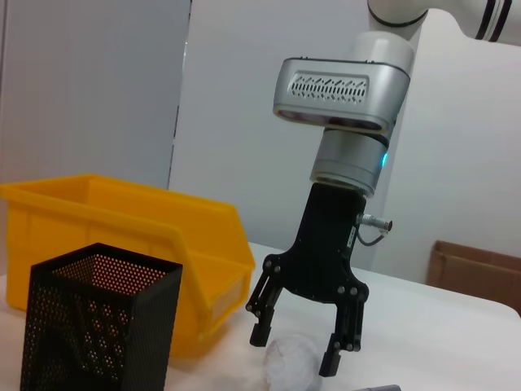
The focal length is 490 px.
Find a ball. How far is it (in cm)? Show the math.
Position in the image: (292, 362)
Edges: (264, 362), (320, 362)
Size in pixels = 320 - 264 = 56 px
Actual size: about 4.5 cm
Distance = focal length * actual size / size in pixels = 490 * 4.5 / 56 = 39.4 cm
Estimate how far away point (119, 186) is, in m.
0.566
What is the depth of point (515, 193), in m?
2.535
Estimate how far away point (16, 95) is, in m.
0.528
